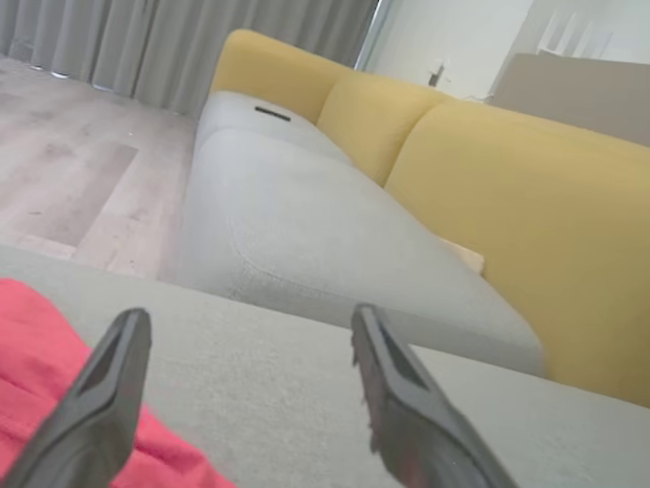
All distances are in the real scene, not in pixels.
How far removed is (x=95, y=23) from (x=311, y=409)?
3.690m

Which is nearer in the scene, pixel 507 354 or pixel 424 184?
pixel 507 354

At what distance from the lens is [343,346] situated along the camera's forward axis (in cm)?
47.8

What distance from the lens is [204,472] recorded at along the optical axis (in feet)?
0.736

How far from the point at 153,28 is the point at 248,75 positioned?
42.35 inches

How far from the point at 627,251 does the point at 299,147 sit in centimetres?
97.0

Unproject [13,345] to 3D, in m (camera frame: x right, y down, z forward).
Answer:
(-0.152, 0.049, 0.227)

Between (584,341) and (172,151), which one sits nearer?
(584,341)

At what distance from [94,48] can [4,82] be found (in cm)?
92.7

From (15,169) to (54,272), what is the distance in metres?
1.383

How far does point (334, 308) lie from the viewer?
71.3 centimetres

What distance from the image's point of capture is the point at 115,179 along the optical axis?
1.809 meters

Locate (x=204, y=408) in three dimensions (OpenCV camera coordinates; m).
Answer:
(-0.075, 0.104, 0.309)

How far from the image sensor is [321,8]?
11.957ft

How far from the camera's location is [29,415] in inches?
7.97

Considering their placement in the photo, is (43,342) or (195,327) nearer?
(43,342)

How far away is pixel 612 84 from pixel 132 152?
178.5cm

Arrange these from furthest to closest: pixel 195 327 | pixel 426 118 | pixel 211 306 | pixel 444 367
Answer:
pixel 426 118 → pixel 444 367 → pixel 211 306 → pixel 195 327

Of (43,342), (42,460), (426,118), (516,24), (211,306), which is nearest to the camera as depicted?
(42,460)

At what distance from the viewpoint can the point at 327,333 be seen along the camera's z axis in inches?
19.31

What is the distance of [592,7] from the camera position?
1.970 m

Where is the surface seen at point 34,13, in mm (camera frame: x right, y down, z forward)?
(-1912, -1537, 3204)

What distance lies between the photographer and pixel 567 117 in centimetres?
160.4
